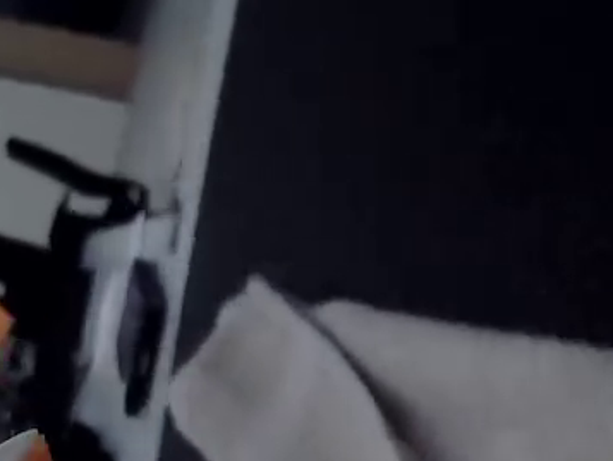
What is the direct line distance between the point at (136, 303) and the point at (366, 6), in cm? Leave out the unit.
52.5
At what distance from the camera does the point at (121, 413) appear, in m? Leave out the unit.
0.985
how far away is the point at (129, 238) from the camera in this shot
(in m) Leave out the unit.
1.167
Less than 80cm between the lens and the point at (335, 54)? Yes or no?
yes
